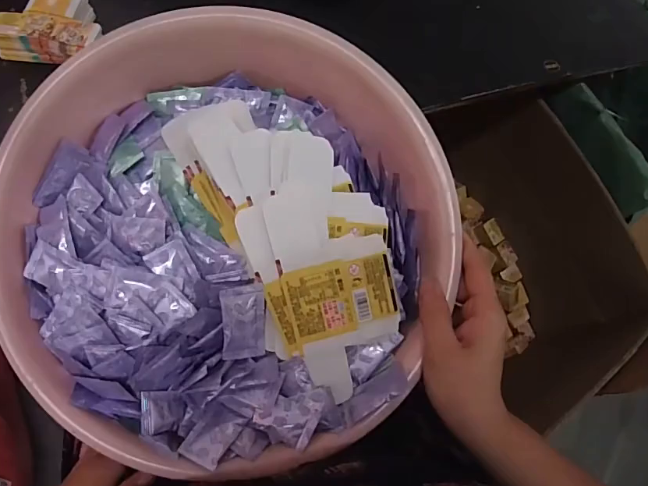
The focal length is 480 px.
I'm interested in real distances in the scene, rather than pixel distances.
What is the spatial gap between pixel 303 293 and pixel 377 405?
0.096 meters

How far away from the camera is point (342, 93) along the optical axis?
38.7cm

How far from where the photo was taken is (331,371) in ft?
1.120

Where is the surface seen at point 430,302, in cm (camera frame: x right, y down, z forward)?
(7.8, 4.2, 33.9)

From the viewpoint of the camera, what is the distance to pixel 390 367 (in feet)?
1.157

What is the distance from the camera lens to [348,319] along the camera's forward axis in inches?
13.30

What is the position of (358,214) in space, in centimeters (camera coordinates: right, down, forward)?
(2.5, -2.1, 35.0)

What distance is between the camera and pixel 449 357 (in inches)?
12.54

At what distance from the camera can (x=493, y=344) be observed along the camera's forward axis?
31.9 cm

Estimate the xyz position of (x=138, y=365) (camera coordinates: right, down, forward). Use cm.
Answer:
(-12.9, 8.6, 31.0)

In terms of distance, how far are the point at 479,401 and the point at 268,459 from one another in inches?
6.06

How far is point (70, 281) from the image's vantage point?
325 mm

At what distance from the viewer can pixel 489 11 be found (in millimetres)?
560

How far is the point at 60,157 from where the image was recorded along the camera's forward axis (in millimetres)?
338
